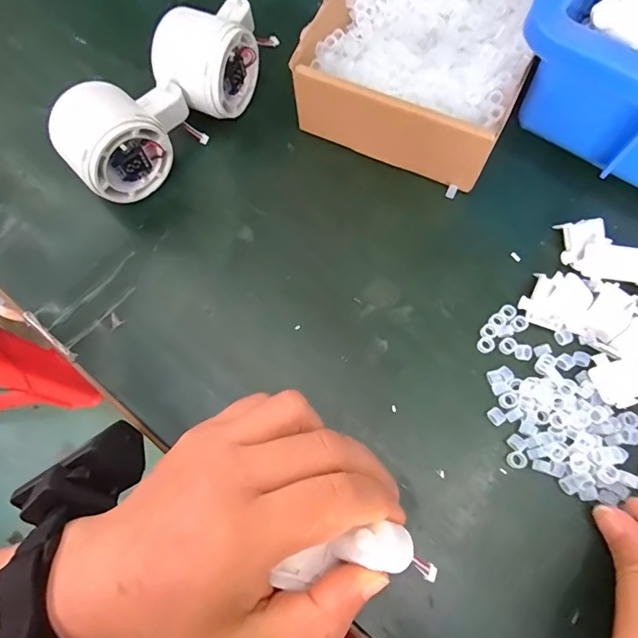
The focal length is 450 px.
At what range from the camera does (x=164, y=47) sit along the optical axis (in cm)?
28.6

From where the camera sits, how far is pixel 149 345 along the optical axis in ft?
0.885

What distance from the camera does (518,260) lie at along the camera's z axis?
0.284m

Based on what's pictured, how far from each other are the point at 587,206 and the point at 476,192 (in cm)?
6.9

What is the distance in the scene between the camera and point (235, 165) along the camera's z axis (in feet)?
1.031

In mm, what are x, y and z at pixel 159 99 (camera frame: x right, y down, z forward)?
(-103, -141, 286)

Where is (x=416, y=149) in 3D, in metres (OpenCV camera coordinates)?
(0.063, -0.110, 0.291)

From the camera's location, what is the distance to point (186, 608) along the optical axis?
157mm

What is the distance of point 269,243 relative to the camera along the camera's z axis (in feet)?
0.958

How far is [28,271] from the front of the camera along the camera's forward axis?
41.7 centimetres

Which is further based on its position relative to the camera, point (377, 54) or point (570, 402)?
point (377, 54)

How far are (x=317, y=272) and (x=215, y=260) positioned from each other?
6.7 cm

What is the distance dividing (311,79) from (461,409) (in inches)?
8.53

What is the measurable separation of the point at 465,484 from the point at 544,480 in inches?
1.66

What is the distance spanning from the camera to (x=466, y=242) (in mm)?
291

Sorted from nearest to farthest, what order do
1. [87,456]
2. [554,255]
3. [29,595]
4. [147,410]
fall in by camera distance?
[29,595]
[87,456]
[147,410]
[554,255]

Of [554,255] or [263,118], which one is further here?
[263,118]

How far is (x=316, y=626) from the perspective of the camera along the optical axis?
161 mm

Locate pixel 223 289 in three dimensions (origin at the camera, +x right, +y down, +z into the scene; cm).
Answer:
(-6.0, -1.9, 28.1)

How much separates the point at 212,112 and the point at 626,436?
12.57 inches

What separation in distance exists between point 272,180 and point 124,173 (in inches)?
3.78

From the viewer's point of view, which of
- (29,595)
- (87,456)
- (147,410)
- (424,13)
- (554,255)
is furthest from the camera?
(424,13)
